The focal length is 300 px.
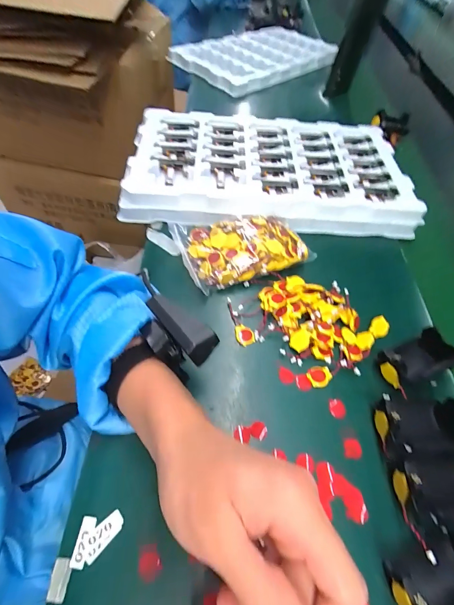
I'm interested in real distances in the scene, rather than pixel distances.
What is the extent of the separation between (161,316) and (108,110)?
0.64 m

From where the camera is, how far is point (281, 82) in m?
0.71

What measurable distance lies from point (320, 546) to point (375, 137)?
59.7cm

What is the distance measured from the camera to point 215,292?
1.200 ft

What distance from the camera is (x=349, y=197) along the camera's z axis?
43.5cm

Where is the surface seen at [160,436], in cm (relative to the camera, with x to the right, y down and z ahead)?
(-4.1, 8.2, 18.5)

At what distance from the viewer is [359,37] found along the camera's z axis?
57.2 cm

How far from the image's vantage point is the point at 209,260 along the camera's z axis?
37.2 centimetres

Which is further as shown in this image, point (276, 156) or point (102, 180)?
point (102, 180)

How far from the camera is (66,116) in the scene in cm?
68.5

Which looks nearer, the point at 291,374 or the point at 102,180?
the point at 291,374

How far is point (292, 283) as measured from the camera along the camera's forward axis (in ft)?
1.22

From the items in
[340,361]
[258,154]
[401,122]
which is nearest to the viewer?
[340,361]

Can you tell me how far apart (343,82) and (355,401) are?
27.00 inches

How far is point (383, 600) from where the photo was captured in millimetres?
224

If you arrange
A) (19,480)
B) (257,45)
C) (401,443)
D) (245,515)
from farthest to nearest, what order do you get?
(257,45) → (19,480) → (401,443) → (245,515)

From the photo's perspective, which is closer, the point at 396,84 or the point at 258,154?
the point at 258,154

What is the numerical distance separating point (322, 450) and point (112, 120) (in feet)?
2.52

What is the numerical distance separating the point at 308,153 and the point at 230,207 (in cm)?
18.7

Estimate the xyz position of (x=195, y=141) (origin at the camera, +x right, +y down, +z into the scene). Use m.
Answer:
(-0.051, -0.260, 0.487)

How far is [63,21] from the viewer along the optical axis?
1.564ft

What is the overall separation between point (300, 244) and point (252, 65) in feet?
1.90

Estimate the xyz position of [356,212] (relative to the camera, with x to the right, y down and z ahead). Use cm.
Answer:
(18.0, -12.5, 42.1)
